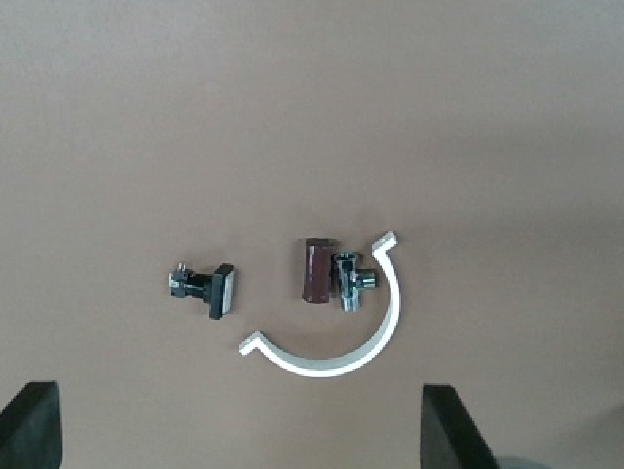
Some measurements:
estimated depth of point (277, 154) (cm) = 60.6
point (13, 290) depth estimate (cm) = 64.5
dist point (372, 194) to point (320, 331) (cm) = 15.7
